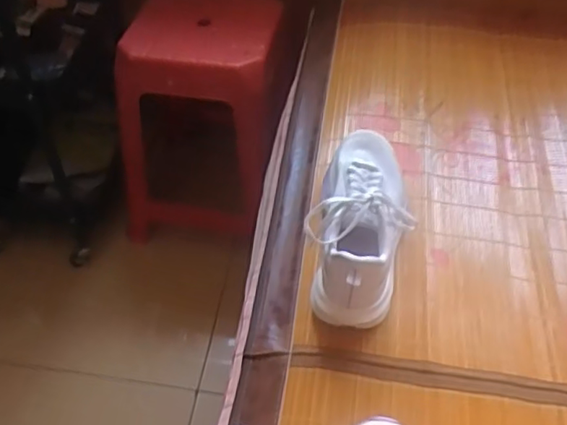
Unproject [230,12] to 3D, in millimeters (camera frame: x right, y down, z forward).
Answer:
(-107, -402, 1181)

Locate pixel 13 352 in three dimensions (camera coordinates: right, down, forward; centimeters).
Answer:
(-60.0, 31.0, 124.4)

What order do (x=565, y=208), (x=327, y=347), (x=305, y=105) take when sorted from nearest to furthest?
(x=327, y=347)
(x=565, y=208)
(x=305, y=105)

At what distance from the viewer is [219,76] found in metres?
1.096

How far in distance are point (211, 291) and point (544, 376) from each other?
1.009 m

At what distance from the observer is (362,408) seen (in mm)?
561

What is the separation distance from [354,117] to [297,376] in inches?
16.88

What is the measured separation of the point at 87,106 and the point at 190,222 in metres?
0.403

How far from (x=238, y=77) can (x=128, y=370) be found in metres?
0.749

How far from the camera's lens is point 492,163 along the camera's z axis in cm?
82.0

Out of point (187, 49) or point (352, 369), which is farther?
point (187, 49)

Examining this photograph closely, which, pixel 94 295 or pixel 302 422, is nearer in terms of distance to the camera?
pixel 302 422

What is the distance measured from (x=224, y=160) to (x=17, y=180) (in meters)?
0.506

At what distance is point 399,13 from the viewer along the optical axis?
3.559ft

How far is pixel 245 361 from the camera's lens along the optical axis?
0.614 metres

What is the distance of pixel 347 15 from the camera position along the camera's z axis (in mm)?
1118

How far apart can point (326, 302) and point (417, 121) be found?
0.386 meters

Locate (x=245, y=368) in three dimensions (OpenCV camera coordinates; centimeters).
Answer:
(-4.1, 16.7, 60.9)

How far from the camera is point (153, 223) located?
1.478 m

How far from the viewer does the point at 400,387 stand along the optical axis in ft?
1.894

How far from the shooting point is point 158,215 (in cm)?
147.1

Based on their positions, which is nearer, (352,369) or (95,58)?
(352,369)

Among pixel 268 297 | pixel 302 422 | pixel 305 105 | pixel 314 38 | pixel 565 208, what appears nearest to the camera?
pixel 302 422
